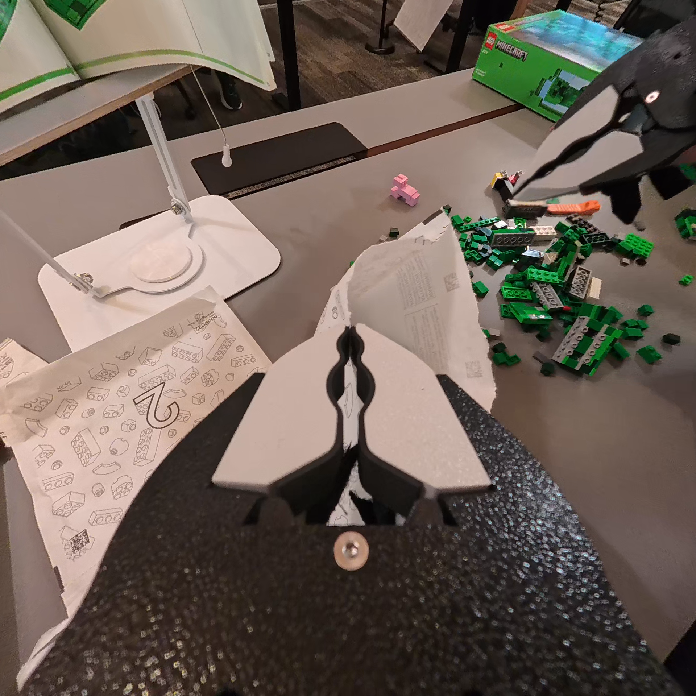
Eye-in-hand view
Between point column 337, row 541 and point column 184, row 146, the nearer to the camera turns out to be point column 337, row 541.
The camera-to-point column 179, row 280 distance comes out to thirty-two centimetres.
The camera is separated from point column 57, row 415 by twenty-five centimetres.
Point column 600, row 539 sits twenty-three centimetres from the camera.
